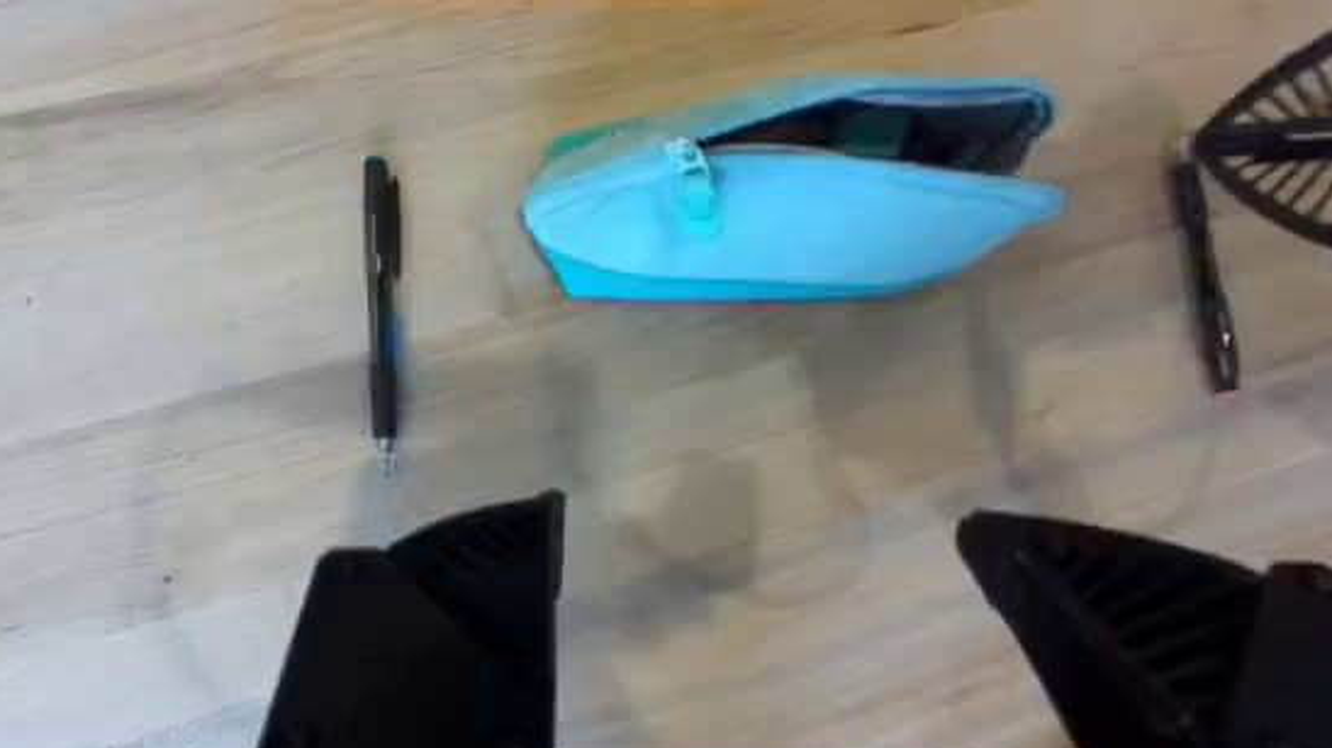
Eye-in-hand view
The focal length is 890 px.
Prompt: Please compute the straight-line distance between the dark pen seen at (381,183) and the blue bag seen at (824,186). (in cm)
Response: 19.5 centimetres

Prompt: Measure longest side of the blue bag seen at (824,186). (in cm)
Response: 21.2 centimetres

